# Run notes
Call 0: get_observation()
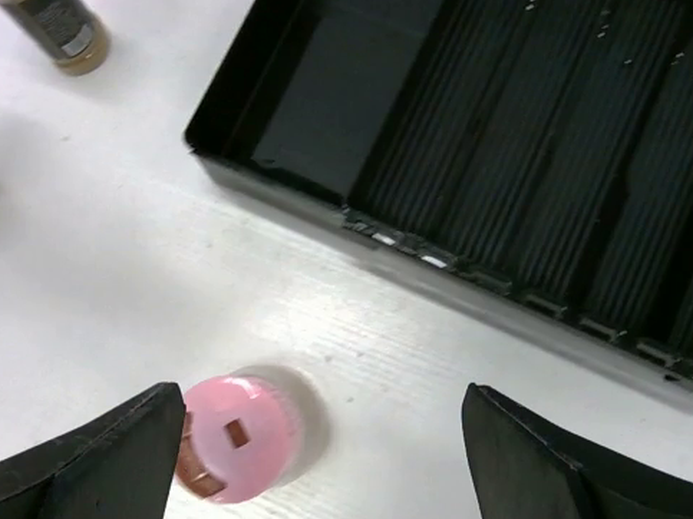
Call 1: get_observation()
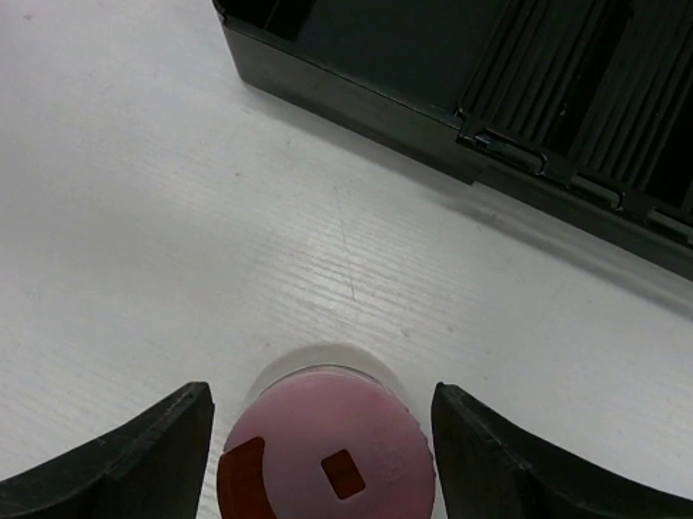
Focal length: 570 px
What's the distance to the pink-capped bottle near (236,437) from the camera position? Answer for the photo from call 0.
Approx. 20.7 centimeters.
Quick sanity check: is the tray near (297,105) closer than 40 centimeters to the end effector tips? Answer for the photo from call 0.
Yes.
